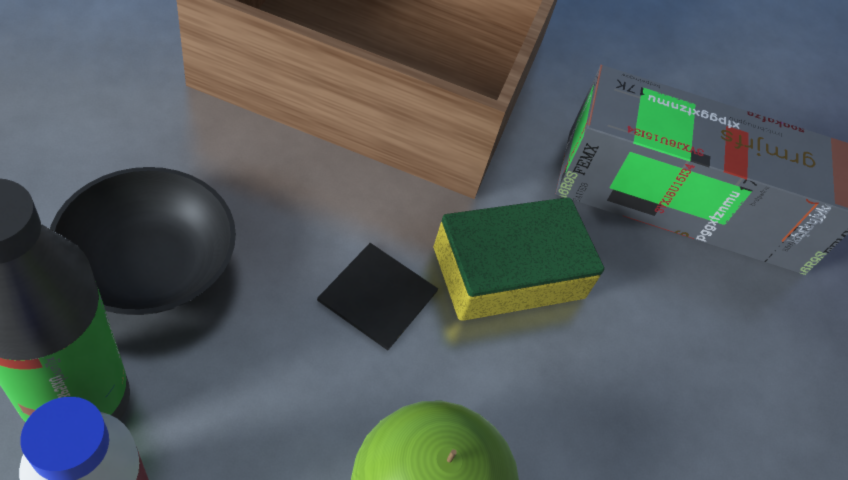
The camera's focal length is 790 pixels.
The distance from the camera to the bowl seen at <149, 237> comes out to 0.48 meters.
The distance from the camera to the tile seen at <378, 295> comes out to 0.48 meters.
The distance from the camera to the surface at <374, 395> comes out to 0.45 meters.
